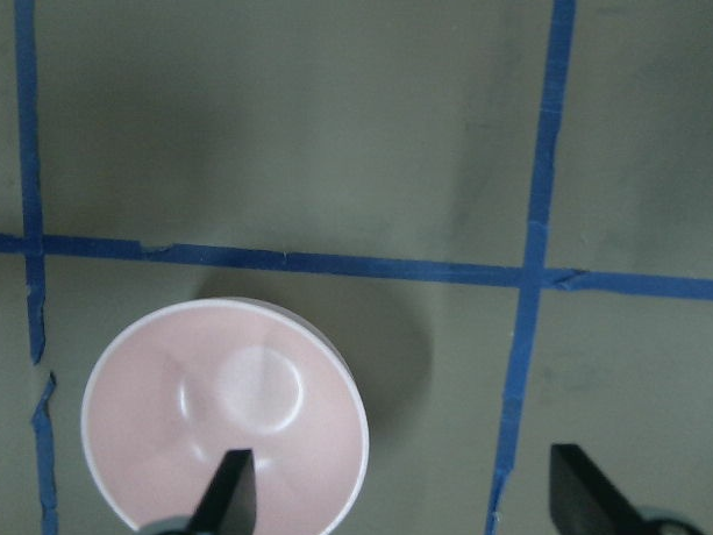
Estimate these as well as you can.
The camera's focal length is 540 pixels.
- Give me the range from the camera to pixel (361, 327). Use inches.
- 10.4 inches
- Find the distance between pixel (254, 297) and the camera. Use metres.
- 0.265 metres
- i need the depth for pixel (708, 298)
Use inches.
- 9.9 inches
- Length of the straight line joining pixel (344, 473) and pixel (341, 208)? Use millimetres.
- 119 millimetres
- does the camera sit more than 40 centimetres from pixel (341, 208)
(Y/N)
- N
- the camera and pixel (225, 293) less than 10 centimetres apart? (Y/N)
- N
